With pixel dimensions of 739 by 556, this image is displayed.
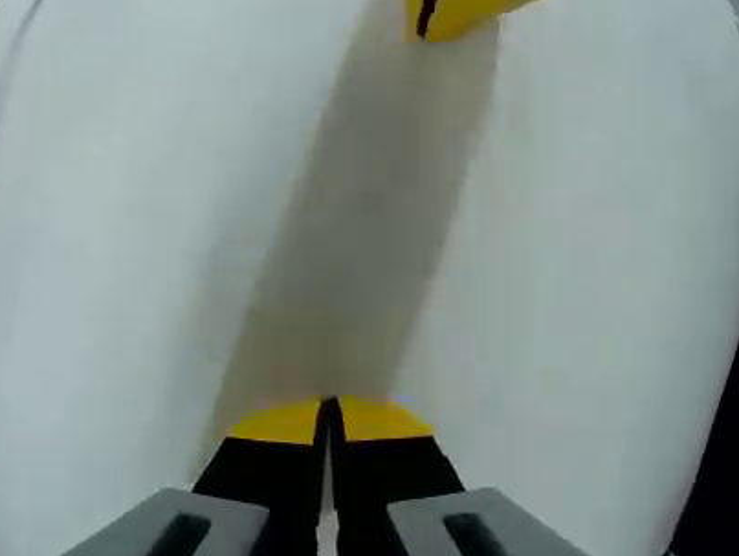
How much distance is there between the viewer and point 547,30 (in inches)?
6.51

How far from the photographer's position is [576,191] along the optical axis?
0.169m

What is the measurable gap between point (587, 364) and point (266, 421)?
0.526 ft

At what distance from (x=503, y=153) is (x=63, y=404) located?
238mm

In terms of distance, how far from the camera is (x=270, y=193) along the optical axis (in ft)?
0.481

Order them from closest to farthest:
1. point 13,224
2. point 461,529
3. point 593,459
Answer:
point 461,529 < point 13,224 < point 593,459

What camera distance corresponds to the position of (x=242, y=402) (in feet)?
0.486

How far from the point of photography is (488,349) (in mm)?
163

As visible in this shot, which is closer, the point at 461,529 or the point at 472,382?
the point at 461,529

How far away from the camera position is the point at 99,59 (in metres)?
0.130

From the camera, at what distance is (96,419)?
137 millimetres

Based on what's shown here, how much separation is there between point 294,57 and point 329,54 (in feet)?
0.051

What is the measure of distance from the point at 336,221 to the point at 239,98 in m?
0.067

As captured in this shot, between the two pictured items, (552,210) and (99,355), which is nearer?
(99,355)

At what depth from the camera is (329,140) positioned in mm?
149

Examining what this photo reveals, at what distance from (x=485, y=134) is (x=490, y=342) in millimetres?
92

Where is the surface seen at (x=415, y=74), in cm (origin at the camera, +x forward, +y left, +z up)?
(15.4, -2.2, 8.9)

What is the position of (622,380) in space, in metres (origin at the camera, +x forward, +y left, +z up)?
(0.179, -0.142, -0.063)

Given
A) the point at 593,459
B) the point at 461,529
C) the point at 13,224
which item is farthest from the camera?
the point at 593,459

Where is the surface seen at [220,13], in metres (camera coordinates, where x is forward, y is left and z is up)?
(0.138, 0.068, 0.120)

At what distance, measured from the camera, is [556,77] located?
166mm

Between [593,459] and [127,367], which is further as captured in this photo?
[593,459]

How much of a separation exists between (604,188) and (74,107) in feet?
0.880
